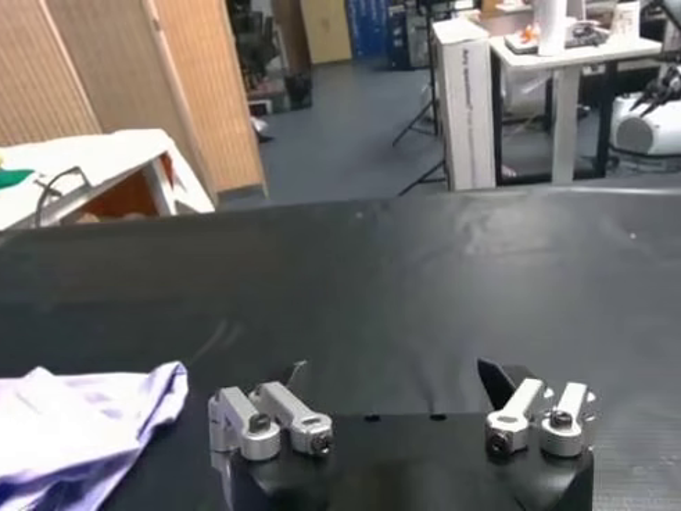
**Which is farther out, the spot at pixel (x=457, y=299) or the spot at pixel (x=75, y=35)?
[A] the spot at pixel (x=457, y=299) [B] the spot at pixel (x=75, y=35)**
[B] the spot at pixel (x=75, y=35)

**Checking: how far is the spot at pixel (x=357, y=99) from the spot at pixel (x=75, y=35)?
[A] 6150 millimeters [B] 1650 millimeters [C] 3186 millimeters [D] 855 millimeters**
[C] 3186 millimeters

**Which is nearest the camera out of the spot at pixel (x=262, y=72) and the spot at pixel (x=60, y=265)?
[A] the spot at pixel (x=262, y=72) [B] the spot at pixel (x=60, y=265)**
[B] the spot at pixel (x=60, y=265)

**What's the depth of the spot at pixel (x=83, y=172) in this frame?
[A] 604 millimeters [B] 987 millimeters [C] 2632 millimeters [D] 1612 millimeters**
[B] 987 millimeters

